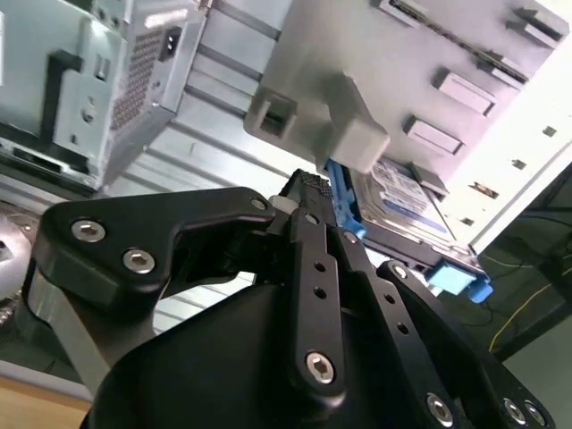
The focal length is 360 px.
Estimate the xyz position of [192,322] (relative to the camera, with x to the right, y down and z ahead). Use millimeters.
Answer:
(-18, 22, 70)

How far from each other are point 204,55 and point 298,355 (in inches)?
12.57

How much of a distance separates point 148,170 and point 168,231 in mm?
333

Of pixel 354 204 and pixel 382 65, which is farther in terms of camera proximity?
pixel 382 65

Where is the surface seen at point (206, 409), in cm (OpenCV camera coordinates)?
(-1.2, 3.1, 5.5)

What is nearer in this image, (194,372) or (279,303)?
(194,372)

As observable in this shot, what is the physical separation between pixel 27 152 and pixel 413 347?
219 mm

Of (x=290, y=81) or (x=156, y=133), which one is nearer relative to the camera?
(x=156, y=133)

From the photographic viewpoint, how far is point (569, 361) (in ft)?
4.75

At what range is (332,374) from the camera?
0.06 meters

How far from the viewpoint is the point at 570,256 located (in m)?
1.37

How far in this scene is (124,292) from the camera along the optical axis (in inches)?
2.57

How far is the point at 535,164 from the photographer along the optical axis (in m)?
0.37

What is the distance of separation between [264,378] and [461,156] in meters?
0.35

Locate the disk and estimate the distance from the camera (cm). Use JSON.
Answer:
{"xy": [407, 201], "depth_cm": 28.0}

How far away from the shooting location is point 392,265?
0.12 m

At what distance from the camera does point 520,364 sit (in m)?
1.66

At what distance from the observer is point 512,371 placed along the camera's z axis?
1694mm
